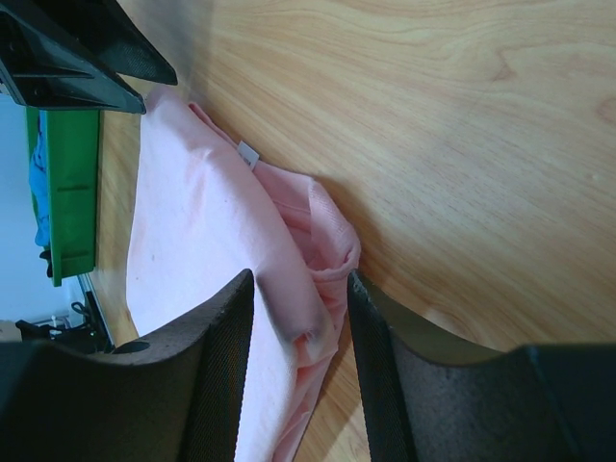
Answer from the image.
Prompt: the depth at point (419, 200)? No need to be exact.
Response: 5 in

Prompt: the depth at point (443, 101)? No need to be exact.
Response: 5 in

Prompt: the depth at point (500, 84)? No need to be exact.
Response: 4 in

